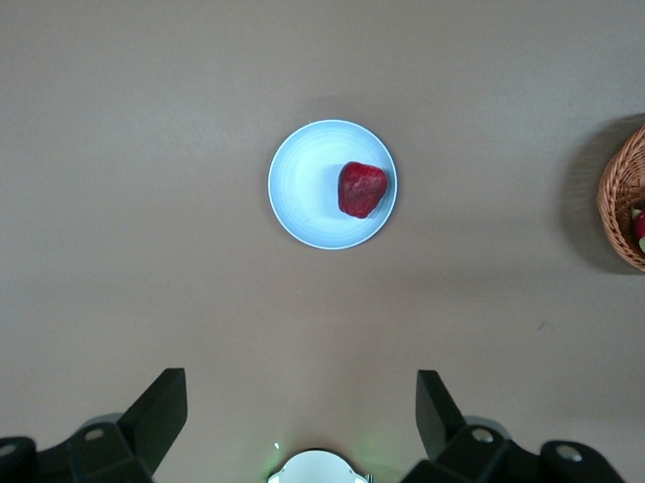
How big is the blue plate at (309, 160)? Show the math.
True span ≈ 19.9 cm
Opposite edges: (332, 120), (332, 249)
Span in pixels = 249 - 120 = 129 px
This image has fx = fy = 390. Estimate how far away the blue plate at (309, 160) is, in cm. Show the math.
Depth = focal length · true span / span in pixels = 390 · 19.9 / 129 = 60.2 cm
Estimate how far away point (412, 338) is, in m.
0.673
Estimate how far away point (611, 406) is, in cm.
67.9
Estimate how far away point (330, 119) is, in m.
0.609
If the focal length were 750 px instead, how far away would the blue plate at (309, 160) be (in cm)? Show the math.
Depth = focal length · true span / span in pixels = 750 · 19.9 / 129 = 115.7 cm
